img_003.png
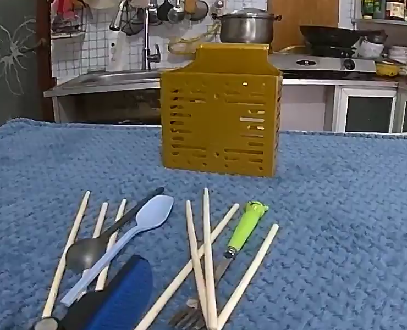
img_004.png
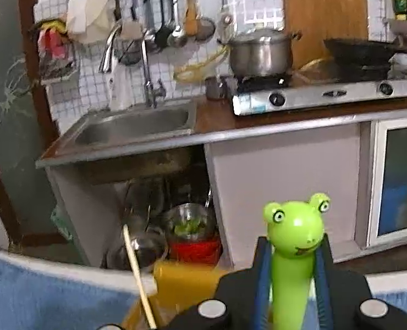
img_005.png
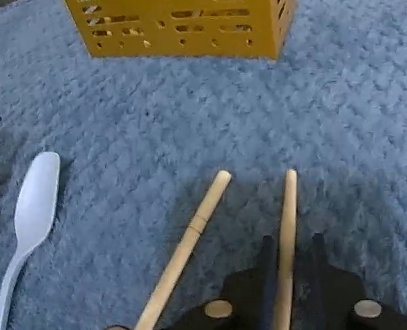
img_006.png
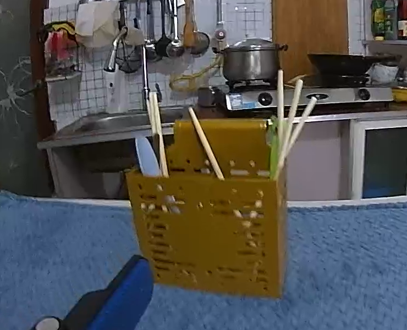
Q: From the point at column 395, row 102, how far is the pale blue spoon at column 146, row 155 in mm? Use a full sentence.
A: The distance from the point at column 395, row 102 to the pale blue spoon at column 146, row 155 is 1387 mm.
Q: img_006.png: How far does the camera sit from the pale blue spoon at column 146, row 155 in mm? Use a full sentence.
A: The pale blue spoon at column 146, row 155 sits 358 mm from the camera.
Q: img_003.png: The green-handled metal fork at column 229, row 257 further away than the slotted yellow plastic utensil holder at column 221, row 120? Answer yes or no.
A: No
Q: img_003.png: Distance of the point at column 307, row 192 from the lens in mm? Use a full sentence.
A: The point at column 307, row 192 is at a depth of 379 mm.
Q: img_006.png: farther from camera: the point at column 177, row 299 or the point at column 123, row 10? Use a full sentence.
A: Measured from the camera, the farther of the point at column 177, row 299 and the point at column 123, row 10 is the point at column 123, row 10.
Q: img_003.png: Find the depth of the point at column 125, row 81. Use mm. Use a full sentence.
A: The camera is separated from the point at column 125, row 81 by 1259 mm.
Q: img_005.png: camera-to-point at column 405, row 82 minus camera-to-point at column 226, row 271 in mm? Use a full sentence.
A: Behind the point at column 226, row 271, at a greater camera distance, sits the point at column 405, row 82, by 30 mm.
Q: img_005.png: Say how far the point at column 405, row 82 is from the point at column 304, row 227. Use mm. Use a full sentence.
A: Between the point at column 405, row 82 and the point at column 304, row 227, the distance is 103 mm.
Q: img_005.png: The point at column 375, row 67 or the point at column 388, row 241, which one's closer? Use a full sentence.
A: Of the point at column 388, row 241 and the point at column 375, row 67, nearest the camera position is the point at column 388, row 241.
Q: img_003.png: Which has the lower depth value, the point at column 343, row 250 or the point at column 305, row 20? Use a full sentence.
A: Depth-wise, of the point at column 343, row 250 and the point at column 305, row 20, the nearer is the point at column 343, row 250.
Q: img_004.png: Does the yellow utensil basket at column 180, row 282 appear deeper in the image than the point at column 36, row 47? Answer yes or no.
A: No
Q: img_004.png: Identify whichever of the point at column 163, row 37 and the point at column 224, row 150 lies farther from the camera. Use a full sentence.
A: Comparing how far the point at column 163, row 37 and the point at column 224, row 150 are from the camera, the farther is the point at column 163, row 37.
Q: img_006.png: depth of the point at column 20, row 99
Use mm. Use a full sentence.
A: The distance between the lens and the point at column 20, row 99 is 1692 mm.
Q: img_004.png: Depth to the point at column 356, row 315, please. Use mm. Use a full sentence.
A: Relative to the camera, the point at column 356, row 315 sits at a depth of 72 mm.
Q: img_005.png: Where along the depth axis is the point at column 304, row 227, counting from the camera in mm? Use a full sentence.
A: The z-distance from the camera to the point at column 304, row 227 is 128 mm.
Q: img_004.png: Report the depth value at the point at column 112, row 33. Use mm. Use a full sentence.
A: The z-distance from the camera to the point at column 112, row 33 is 1216 mm.
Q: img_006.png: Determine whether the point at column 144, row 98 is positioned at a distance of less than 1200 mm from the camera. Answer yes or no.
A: No
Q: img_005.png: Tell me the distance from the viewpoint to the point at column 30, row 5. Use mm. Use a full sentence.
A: Seen from the camera, the point at column 30, row 5 lies at a depth of 404 mm.
